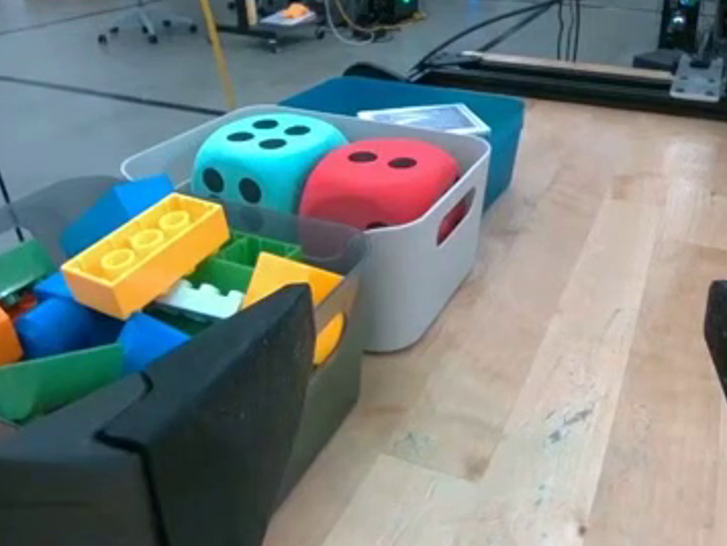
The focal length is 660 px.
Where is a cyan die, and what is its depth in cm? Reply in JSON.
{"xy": [260, 154], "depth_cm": 39.8}
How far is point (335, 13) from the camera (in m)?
4.930
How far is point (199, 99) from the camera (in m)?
3.383
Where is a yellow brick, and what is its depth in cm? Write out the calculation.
Location: (150, 252)
Endpoints: (80, 301), (221, 207)
Apparent size = √((221 - 80)² + (301 - 207)²) = 169 px
Actual size ≈ 7.1 cm
Distance = focal length × actual size / apparent size = 660 × 7.1 / 169 = 27.7 cm
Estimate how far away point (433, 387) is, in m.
0.335
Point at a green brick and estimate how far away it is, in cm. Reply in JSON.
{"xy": [23, 389], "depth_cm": 23.3}
